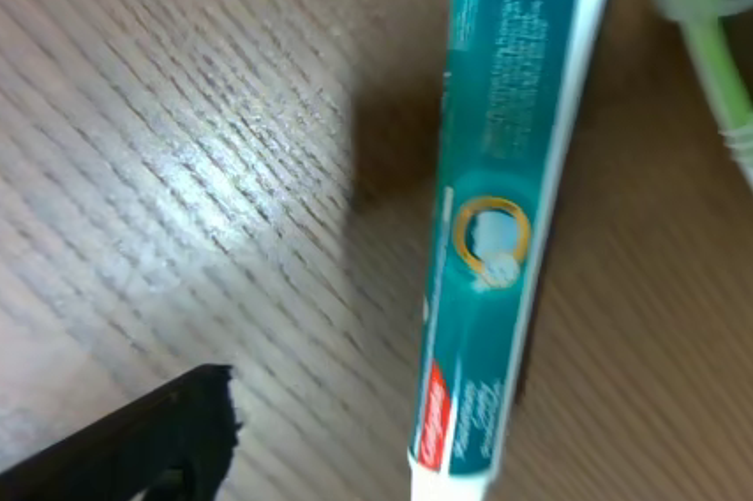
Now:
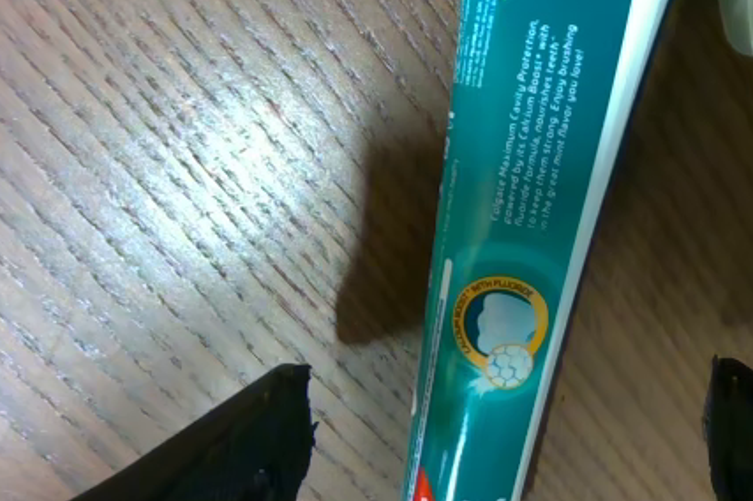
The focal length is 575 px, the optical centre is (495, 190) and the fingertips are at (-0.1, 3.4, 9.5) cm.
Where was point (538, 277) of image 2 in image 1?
[520, 197]
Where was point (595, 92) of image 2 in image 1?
[557, 51]
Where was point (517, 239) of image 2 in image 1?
[503, 167]
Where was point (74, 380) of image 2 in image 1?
[142, 312]
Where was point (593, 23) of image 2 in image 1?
out of view
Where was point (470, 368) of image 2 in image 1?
[470, 273]
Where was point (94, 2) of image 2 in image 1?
out of view
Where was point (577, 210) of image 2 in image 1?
[548, 143]
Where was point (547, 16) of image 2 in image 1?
out of view
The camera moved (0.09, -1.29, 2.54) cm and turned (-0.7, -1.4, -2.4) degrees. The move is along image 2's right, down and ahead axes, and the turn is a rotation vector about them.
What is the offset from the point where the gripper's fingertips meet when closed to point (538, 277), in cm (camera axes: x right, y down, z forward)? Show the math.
Match in image 1: (520, 197)
Lens distortion: small
With the camera's turn undone = (520, 197) rotated by (0.7, 1.4, 2.4) degrees = (534, 191)
Shift in y = 191 - 277 = -86 px
Pixels from centre = 191 - 190 = 1 px
Depth = (focal length * move down - pixels from centre * move ahead) / shift = (575 * (-1.29) - 1 * 2.54) / (-86) = (-741.75 - 2.54) / (-86) = -744.29 / (-86) = 8.7 cm
Right of the camera = (x - centre x) * depth / focal length = (538 - 495) * 8.7 / 575 = 0.7 cm
Down from the camera = (y - centre y) * depth / focal length = (277 - 190) * 8.7 / 575 = 1.3 cm
Offset = (right, down, depth) - fingertips = (0.7, 1.3, 8.7) - (-0.1, 3.4, 9.5) = (0.8, -2.1, -0.8) cm
If I closed now, would that point be between the fingertips? no
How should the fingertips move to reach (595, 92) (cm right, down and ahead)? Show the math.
Match in image 1: (557, 51)
Lens distortion: small
With the camera's turn undone = (557, 51) rotated by (0.7, 1.4, 2.4) degrees = (577, 46)
Shift in y = 46 - 92 = -46 px
Pixels from centre = 46 - 190 = -144 px
Depth = (focal length * move down - pixels from centre * move ahead) / shift = (575 * (-1.29) - (-144) * 2.54) / (-46) = (-741.75 - (-365.76)) / (-46) = -375.99 / (-46) = 8.2 cm
Right of the camera = (x - centre x) * depth / focal length = (595 - 495) * 8.2 / 575 = 1.4 cm
Down from the camera = (y - centre y) * depth / focal length = (92 - 190) * 8.2 / 575 = -1.4 cm
Offset = (right, down, depth) - fingertips = (1.4, -1.4, 8.2) - (-0.1, 3.4, 9.5) = (1.5, -4.8, -1.3) cm
If I closed now, would that point be between the fingertips? no
